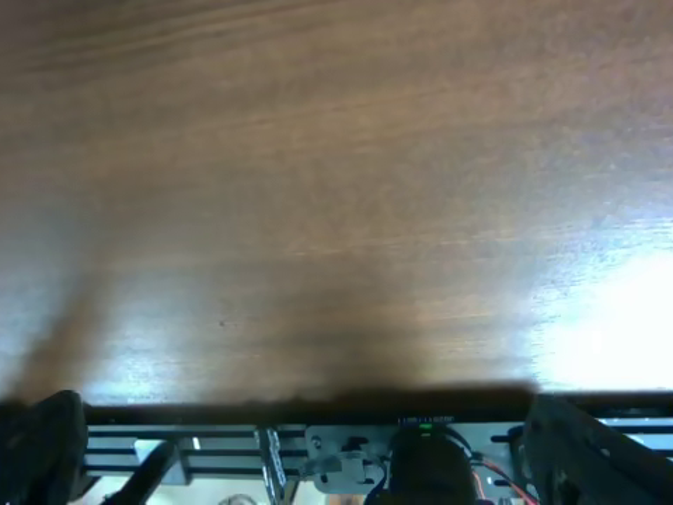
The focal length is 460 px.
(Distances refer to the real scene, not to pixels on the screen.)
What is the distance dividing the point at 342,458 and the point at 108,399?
9.62 inches

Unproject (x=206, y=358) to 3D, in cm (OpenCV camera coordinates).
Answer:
(-12.0, 9.8, 41.2)

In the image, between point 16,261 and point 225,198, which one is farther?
point 16,261

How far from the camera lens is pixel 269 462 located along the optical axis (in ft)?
1.35

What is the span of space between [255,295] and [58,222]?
20.0cm

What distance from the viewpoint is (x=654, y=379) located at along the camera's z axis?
0.35m

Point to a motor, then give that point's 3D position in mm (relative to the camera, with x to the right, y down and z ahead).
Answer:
[421,456], at (62, 152, 343)

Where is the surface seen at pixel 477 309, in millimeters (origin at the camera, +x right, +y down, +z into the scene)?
(108, 44, 359)

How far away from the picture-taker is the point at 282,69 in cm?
33.6

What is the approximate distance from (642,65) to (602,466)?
1.030 ft

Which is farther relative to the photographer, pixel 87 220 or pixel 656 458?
pixel 87 220

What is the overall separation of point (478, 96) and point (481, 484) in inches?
11.33

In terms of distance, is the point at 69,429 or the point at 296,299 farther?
the point at 296,299

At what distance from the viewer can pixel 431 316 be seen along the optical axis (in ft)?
1.20

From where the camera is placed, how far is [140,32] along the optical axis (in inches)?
13.62

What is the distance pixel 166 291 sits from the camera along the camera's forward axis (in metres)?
0.40

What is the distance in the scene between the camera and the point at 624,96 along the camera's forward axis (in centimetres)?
30.8

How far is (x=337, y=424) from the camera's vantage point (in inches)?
15.04
